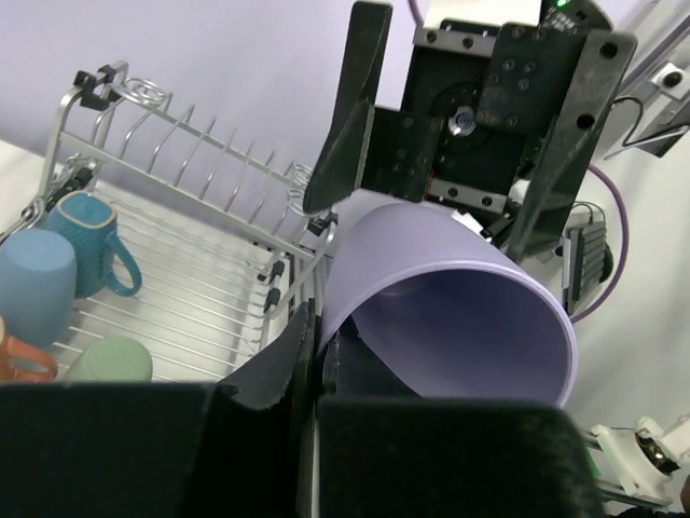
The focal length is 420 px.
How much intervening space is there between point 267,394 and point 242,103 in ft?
2.252

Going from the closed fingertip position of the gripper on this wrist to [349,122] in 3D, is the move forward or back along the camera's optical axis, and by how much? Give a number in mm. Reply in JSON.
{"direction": "forward", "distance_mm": 56}

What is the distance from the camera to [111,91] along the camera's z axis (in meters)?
0.439

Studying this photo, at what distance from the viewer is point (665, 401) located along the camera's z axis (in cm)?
146.3

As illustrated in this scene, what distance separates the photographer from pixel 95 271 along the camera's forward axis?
46.0cm

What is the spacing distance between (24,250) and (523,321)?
40.3 cm

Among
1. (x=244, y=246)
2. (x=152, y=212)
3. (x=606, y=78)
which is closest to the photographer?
(x=606, y=78)

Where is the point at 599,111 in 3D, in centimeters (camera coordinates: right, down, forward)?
(11.3, -6.6, 18.3)

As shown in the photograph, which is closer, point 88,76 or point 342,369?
point 342,369

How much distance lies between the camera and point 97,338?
1.648ft

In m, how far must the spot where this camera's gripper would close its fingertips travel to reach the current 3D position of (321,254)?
0.355

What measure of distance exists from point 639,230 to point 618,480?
0.581 metres

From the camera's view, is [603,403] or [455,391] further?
[603,403]

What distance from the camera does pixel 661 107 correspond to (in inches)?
27.18

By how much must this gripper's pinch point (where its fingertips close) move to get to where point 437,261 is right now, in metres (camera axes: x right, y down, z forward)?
(0.030, -0.018, -0.041)

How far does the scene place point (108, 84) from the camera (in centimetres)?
43.9

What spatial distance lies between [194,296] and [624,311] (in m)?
1.172

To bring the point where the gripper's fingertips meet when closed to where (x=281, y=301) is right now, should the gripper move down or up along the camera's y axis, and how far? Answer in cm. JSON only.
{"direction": "down", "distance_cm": 3.9}

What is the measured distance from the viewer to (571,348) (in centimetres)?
12.2

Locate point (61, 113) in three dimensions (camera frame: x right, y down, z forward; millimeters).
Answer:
(-268, -141, 398)

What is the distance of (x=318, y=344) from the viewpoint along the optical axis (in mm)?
103

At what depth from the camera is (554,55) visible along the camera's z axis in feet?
0.666

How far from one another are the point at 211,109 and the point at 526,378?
67.2 centimetres

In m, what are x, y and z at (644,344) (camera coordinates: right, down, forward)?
(0.933, 0.257, 1.295)

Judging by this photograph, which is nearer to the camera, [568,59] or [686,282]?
[568,59]

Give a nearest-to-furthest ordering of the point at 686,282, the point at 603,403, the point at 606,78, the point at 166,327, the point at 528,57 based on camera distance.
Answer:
the point at 606,78 → the point at 528,57 → the point at 166,327 → the point at 686,282 → the point at 603,403
